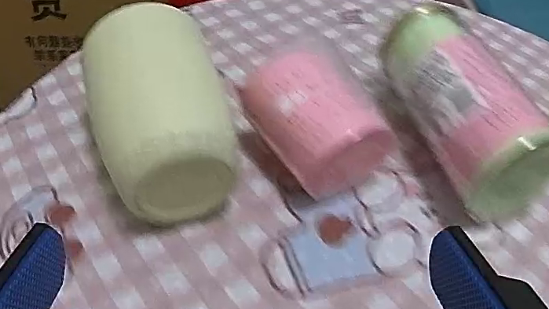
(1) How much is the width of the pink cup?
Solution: That'd be about 5.6 centimeters.
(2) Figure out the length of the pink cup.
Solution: About 8.4 centimeters, I think.
